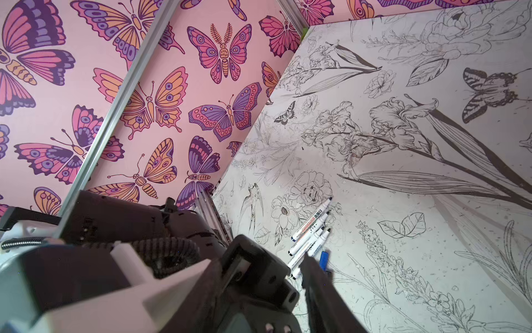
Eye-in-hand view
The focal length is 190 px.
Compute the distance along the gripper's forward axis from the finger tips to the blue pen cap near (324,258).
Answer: 18.4 cm
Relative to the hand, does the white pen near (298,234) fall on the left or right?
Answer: right
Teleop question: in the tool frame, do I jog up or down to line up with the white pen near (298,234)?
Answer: down
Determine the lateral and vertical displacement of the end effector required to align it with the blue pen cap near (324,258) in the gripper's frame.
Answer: 12.6 cm right, 23.3 cm down
